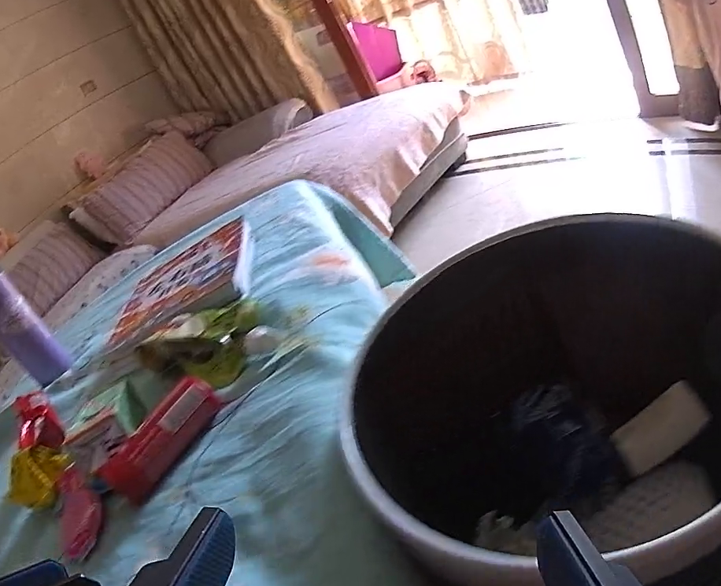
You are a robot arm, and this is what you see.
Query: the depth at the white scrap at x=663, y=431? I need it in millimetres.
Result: 195 millimetres
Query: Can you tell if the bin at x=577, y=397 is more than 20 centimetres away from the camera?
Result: yes
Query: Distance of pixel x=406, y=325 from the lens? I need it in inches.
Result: 9.9 inches
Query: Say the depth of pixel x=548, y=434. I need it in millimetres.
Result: 238 millimetres
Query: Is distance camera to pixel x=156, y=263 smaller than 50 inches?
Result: yes
